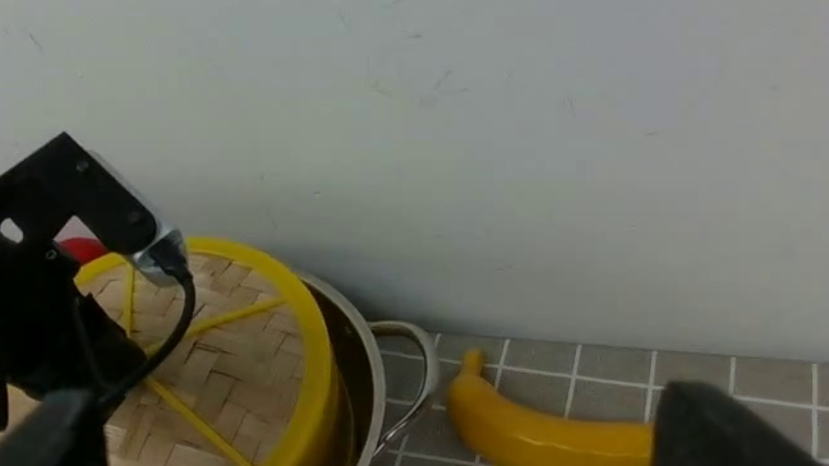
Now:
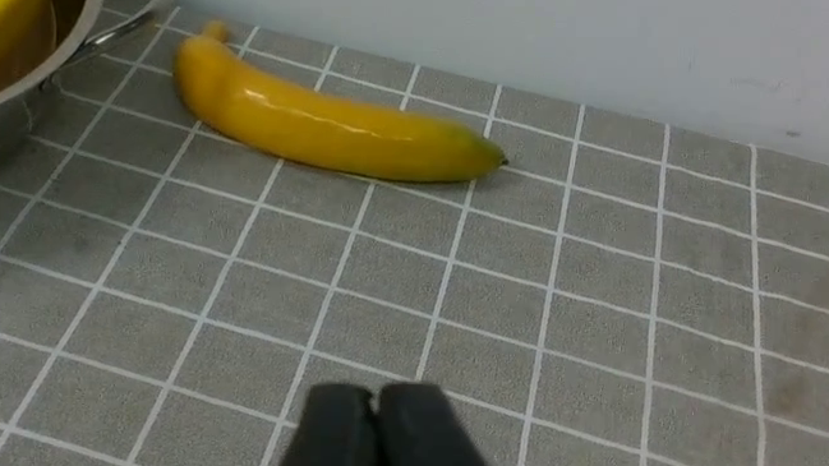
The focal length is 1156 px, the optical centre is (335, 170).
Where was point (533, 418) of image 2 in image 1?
out of view
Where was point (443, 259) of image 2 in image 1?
out of view
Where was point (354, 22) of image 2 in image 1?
[589, 321]
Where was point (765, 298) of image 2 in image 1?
out of view
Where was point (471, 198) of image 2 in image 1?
out of view
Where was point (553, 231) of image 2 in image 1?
out of view
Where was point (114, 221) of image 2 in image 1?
out of view
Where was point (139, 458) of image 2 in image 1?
out of view
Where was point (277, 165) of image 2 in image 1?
out of view
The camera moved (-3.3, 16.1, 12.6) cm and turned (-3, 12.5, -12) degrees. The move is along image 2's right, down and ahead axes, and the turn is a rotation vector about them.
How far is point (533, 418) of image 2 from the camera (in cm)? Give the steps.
In image 1: out of view, so can't triangulate
Estimated depth ≈ 48.1 cm
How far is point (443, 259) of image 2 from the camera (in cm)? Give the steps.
In image 1: out of view, so can't triangulate
Estimated depth ≈ 54.5 cm
